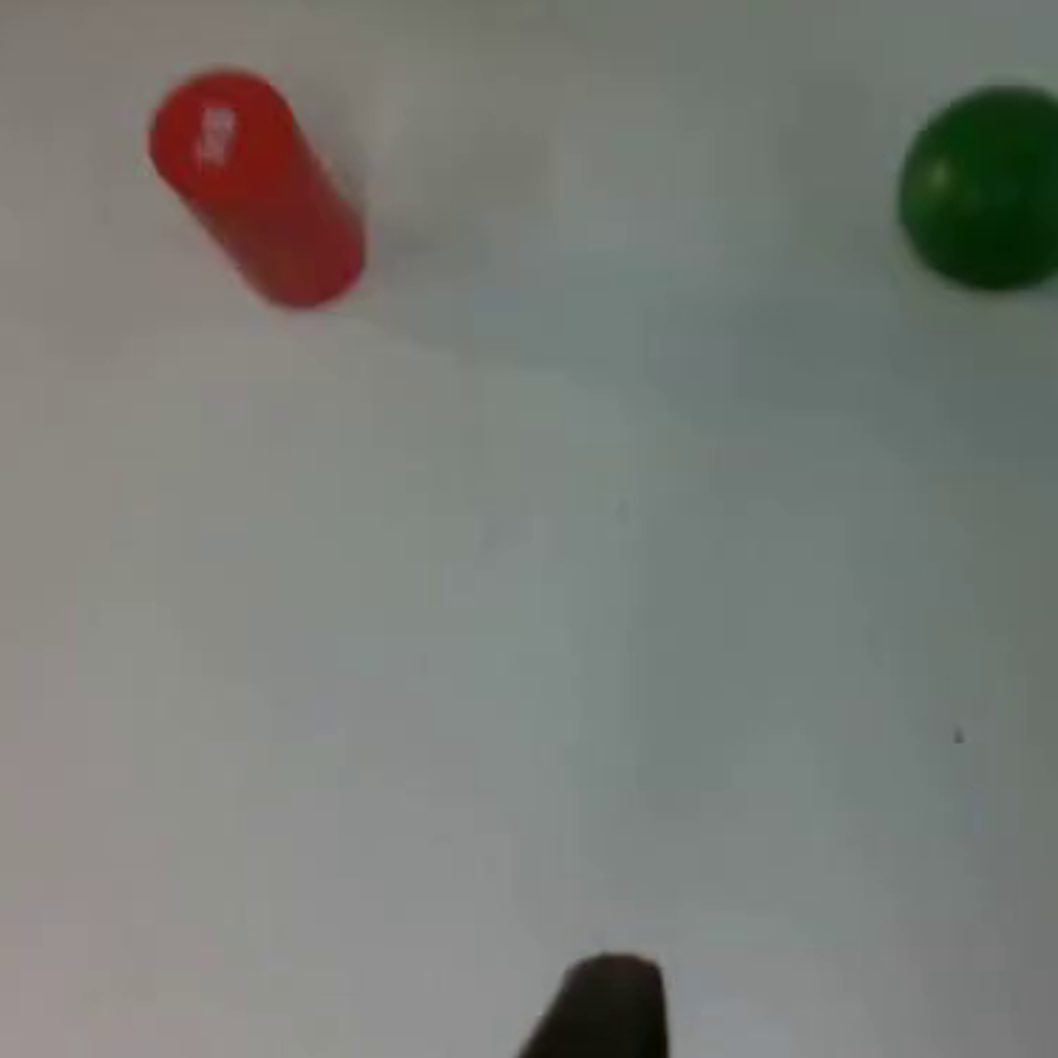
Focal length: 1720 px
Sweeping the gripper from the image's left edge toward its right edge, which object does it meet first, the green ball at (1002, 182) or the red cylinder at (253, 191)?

the red cylinder

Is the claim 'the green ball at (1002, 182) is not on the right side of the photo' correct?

no

